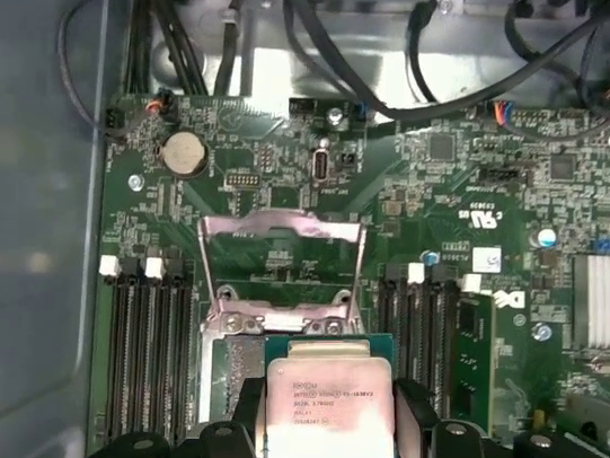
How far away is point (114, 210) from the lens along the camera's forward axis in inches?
8.47

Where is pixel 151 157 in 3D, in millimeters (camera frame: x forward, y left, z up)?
(216, 74, 35)

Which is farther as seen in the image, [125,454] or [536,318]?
[536,318]

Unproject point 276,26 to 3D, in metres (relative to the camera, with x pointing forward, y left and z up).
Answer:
(0.233, 0.015, 0.106)

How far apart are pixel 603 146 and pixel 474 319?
11.0cm

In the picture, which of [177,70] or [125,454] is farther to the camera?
[177,70]

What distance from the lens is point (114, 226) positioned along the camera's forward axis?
21.5 cm

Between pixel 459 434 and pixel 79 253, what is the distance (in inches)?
6.79

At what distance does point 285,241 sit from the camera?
21.2 centimetres

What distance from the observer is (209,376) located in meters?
0.21

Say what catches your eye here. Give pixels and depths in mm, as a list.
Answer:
- cpu cover (273, 220): 212 mm
- green circuit board (420, 187): 213 mm

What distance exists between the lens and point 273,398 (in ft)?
0.50

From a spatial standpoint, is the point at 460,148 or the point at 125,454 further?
the point at 460,148

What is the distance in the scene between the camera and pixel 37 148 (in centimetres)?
16.8

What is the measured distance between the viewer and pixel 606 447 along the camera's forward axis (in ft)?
0.52

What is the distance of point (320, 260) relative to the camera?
212mm

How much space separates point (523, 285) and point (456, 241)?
38 millimetres

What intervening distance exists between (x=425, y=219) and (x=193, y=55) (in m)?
0.14
